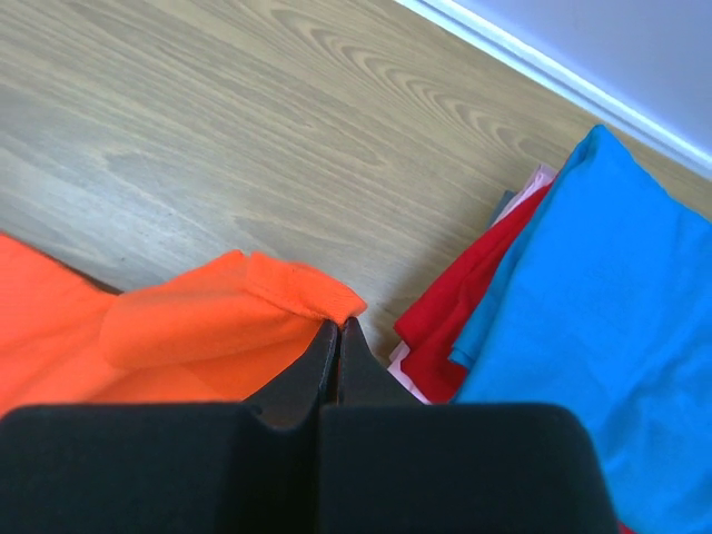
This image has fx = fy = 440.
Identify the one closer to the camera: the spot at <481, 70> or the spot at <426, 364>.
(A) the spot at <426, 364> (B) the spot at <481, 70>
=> (A)
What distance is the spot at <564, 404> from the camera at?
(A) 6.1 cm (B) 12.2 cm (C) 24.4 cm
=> (C)
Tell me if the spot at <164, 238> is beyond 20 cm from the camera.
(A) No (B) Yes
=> (B)
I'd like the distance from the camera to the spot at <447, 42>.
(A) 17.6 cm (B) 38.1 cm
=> (B)
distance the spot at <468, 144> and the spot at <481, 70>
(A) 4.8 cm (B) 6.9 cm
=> (B)
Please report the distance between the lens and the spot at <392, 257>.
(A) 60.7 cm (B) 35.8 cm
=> (B)
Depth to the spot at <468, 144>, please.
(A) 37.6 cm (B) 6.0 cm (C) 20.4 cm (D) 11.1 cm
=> (A)
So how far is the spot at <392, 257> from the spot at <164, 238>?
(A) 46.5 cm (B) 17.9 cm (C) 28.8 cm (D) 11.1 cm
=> (B)
